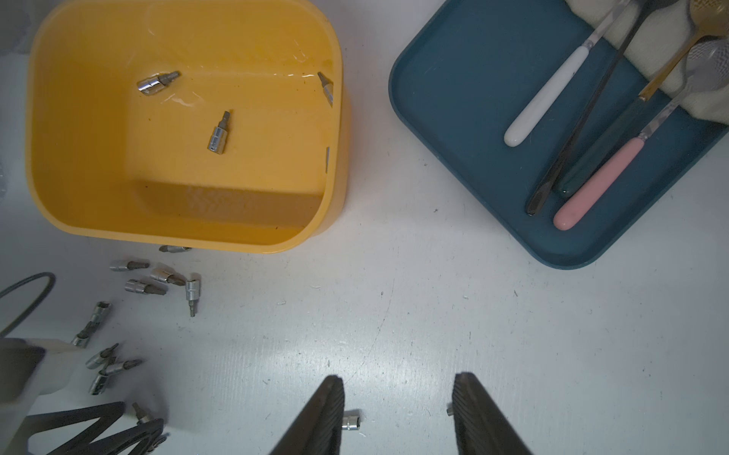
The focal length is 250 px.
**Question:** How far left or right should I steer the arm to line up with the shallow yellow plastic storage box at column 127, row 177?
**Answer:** Just about 25.2 cm left.

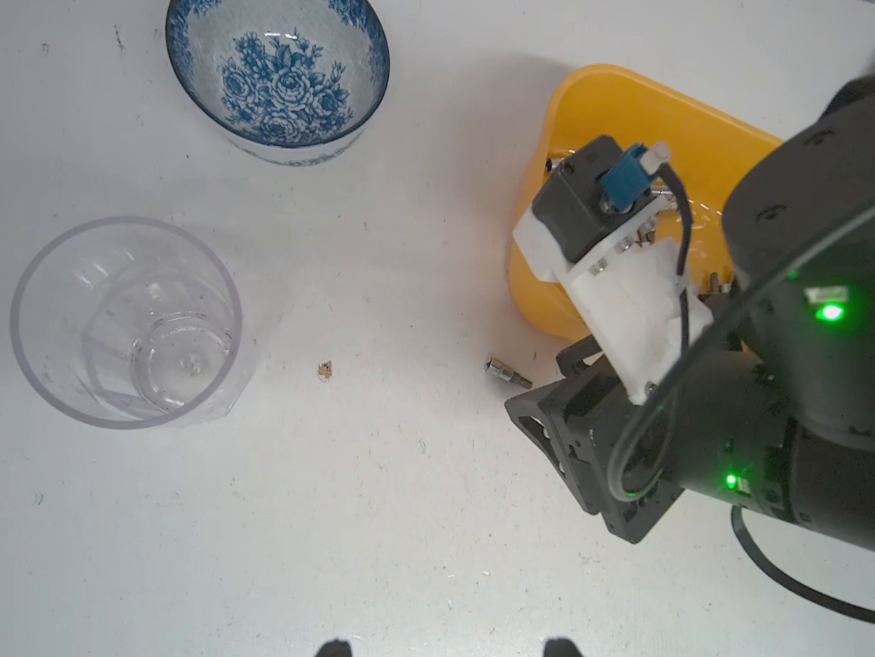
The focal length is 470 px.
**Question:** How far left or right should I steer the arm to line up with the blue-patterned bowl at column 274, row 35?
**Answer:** Just about 8.4 cm left.

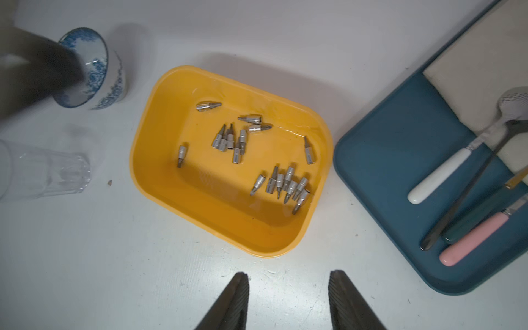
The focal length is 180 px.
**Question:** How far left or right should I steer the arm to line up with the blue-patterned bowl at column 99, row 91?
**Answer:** Just about 26.9 cm left.

